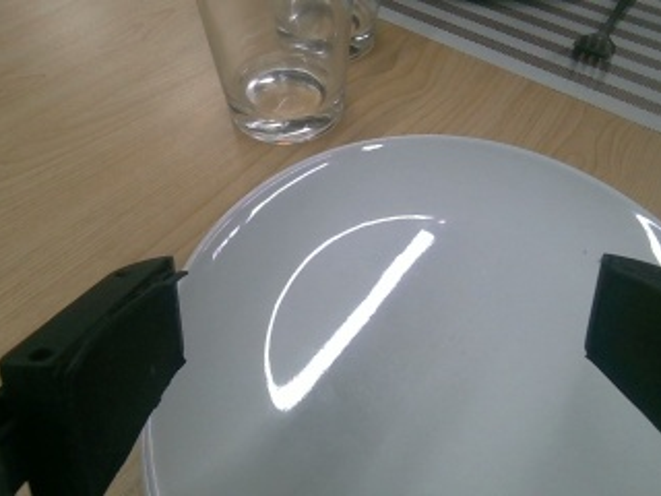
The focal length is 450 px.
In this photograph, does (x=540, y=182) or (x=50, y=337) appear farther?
(x=540, y=182)

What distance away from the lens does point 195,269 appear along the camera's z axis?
16.4 cm

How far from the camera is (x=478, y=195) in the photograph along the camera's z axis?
0.196m

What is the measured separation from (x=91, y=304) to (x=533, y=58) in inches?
11.71

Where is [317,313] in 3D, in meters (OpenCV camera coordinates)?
(-0.005, 0.025, 0.170)

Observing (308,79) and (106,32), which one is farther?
(106,32)

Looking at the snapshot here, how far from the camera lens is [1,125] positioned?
0.801 feet

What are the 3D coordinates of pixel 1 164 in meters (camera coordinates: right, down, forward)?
(-0.167, -0.042, 0.227)

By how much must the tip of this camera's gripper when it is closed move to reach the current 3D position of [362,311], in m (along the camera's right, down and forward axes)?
(0.001, 0.017, 0.058)

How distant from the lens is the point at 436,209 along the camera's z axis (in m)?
0.196

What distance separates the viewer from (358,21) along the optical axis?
0.874ft

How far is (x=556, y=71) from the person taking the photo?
27.3 centimetres

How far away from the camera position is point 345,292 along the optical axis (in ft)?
0.576

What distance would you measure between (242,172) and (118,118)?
0.274 ft

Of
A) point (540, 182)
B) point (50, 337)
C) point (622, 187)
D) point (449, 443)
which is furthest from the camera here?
point (622, 187)

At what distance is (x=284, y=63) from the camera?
0.197 meters

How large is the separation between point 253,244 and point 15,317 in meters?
0.100

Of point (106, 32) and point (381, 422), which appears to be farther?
point (106, 32)

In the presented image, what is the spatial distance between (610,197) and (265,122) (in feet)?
0.525

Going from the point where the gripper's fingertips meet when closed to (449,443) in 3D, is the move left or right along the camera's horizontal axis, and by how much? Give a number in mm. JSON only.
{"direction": "right", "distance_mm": 28}

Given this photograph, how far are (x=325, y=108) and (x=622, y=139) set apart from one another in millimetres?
162

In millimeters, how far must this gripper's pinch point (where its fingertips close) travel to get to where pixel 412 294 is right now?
67

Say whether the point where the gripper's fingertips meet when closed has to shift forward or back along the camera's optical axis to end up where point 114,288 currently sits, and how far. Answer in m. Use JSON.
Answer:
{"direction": "back", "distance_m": 0.037}

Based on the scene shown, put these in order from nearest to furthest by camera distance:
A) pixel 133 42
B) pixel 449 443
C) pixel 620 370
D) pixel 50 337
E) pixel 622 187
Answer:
pixel 50 337, pixel 620 370, pixel 449 443, pixel 622 187, pixel 133 42

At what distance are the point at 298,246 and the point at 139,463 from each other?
9.4 cm

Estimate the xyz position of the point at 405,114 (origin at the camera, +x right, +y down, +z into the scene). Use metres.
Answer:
(0.042, -0.074, 0.249)

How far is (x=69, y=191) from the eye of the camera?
0.218 meters
